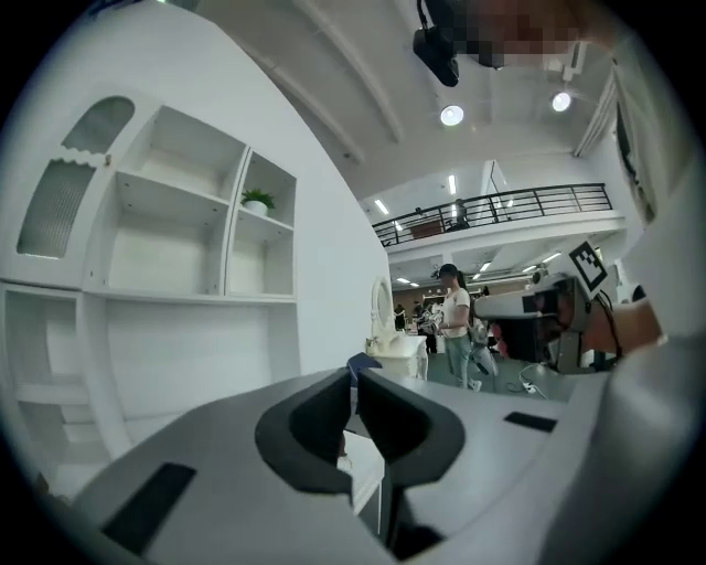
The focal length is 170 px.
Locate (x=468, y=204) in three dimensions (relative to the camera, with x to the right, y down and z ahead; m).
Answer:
(3.180, -2.162, 3.709)

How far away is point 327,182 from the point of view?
1379 mm

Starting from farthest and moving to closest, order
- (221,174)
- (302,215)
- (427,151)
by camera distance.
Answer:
(427,151) > (302,215) > (221,174)

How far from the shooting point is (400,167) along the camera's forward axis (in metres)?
4.416

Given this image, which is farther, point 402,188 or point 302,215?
point 402,188

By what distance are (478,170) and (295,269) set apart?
6.284m

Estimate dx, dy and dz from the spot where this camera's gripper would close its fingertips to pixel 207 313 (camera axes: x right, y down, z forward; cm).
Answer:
(-57.7, 6.5, 42.7)

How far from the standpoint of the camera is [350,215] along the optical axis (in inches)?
66.30

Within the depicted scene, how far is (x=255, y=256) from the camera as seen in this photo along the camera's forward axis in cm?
76.2

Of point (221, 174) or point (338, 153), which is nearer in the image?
point (221, 174)

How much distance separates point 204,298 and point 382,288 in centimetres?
194.7

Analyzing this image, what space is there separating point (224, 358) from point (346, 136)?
602.3 cm

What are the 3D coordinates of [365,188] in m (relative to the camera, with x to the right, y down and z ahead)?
(0.492, -3.230, 5.110)

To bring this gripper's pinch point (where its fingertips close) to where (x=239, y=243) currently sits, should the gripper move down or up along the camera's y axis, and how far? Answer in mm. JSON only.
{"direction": "up", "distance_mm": 249}

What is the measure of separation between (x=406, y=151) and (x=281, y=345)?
596.3 centimetres

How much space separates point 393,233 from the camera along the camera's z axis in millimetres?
4731

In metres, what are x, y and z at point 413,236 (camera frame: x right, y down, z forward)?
(1.753, -1.345, 4.435)

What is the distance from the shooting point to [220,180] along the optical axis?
596 mm

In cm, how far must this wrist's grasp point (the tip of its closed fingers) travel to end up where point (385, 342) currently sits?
166.3

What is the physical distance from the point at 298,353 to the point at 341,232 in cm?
114.7

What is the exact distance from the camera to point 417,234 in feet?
14.181

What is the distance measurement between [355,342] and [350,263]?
0.730 metres

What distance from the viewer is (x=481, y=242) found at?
325.1cm

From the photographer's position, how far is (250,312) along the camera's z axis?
2.319 feet

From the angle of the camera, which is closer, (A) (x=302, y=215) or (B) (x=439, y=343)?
(A) (x=302, y=215)

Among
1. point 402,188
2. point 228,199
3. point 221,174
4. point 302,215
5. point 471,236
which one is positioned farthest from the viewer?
point 402,188

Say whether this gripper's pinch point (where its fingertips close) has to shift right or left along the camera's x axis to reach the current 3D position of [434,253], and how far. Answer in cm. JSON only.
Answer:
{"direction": "right", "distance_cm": 207.0}
